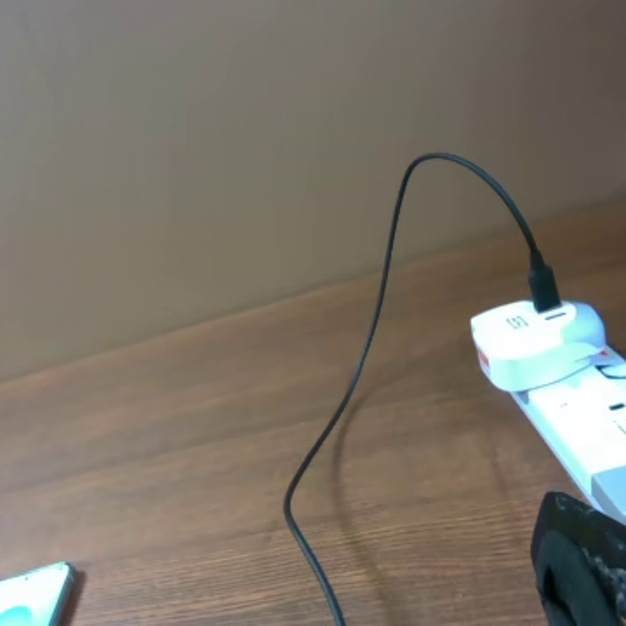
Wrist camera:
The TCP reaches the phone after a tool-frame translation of 15.2cm left, 24.0cm down and 17.1cm forward.
